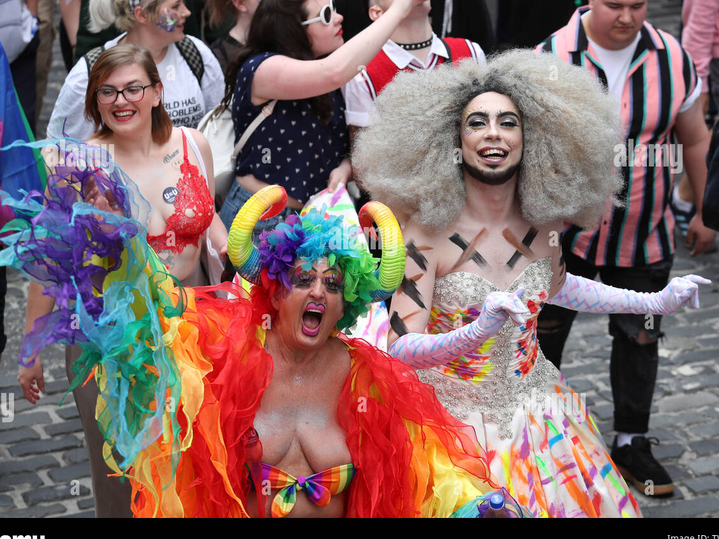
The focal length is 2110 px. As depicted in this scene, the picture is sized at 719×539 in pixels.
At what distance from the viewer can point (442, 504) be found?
6218mm

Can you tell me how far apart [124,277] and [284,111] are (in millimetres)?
3495

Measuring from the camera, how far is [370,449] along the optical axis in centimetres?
618

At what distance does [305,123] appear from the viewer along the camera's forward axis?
30.0ft

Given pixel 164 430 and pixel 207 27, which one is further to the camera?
pixel 207 27

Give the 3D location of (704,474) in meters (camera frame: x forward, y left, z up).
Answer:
(10.34, -1.69, -1.00)

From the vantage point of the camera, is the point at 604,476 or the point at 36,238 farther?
the point at 604,476

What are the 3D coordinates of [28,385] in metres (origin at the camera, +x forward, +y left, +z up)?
(7.84, 1.23, -0.43)

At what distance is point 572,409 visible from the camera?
7.89 metres

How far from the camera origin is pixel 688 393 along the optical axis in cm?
1183

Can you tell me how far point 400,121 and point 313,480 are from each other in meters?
1.90

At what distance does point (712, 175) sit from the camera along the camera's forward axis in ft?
29.2

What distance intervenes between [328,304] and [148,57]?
8.04 ft

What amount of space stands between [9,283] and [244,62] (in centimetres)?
543

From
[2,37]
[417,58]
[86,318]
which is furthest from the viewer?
[2,37]

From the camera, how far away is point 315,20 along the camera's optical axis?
9.09 meters

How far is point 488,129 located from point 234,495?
2.08 m

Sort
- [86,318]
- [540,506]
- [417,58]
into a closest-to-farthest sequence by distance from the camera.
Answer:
[86,318] → [540,506] → [417,58]

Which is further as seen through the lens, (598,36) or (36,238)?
(598,36)

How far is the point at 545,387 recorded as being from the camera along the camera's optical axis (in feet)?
25.7

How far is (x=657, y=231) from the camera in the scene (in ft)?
33.2

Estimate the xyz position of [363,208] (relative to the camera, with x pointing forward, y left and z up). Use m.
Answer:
(6.42, -0.01, 0.19)

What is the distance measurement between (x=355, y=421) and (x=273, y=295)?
0.45 m
